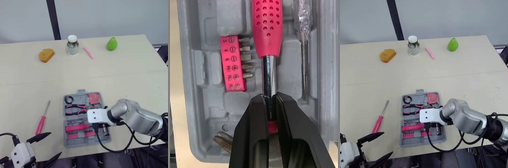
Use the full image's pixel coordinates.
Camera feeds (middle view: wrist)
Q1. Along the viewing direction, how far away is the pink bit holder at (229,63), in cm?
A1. 11.6 centimetres

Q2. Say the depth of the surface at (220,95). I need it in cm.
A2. 12.8 centimetres

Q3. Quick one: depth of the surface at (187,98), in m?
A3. 0.119 metres

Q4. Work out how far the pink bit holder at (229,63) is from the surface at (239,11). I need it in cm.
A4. 4.2 centimetres

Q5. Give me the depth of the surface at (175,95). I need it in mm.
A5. 142 millimetres

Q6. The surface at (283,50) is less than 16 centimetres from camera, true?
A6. yes

